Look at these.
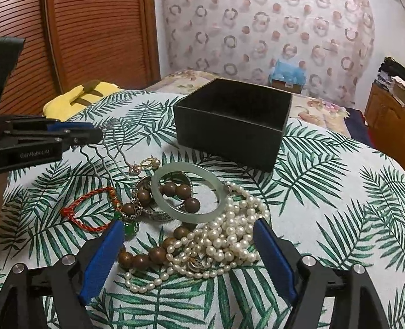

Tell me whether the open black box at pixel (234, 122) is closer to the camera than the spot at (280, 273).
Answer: No.
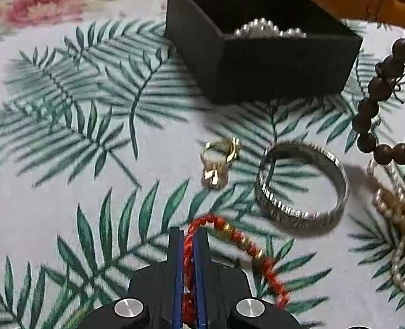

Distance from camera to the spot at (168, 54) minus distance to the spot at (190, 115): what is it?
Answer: The spot at (168, 54) is farther by 0.056 metres.
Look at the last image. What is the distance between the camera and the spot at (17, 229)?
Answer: 0.164 metres, roughly.
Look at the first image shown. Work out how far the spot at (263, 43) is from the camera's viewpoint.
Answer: 1.650 metres, roughly.
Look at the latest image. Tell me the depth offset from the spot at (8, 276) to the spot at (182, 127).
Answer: It's 0.088 metres farther away.
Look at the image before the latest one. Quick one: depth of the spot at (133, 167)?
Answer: Looks like 0.223 metres.
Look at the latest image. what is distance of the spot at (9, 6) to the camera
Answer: The depth is 0.998 metres.
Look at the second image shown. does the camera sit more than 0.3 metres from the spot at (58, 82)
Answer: No.
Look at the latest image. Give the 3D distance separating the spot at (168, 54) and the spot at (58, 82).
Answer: It comes to 0.099 metres.
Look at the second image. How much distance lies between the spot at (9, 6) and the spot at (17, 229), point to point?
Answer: About 1.160 metres, straight-line.
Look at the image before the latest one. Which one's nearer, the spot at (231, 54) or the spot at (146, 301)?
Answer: The closer one is the spot at (146, 301).
